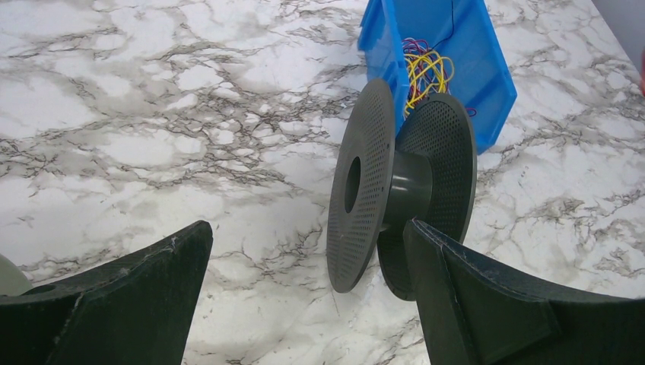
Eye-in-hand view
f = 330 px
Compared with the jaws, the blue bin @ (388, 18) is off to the right.
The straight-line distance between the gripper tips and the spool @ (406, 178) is 0.159 metres.
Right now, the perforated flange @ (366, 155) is 0.134 metres from the gripper tips.
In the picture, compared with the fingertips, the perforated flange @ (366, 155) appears higher.
